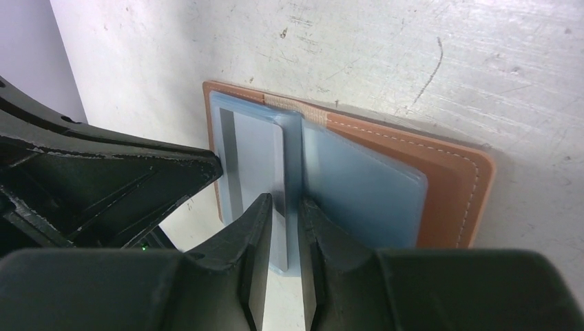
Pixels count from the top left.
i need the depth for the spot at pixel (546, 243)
around 0.083m
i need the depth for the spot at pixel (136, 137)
around 0.166m
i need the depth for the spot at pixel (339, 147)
around 0.120m
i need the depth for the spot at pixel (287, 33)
around 0.126m
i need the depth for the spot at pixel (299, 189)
around 0.146m
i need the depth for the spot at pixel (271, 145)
around 0.144m
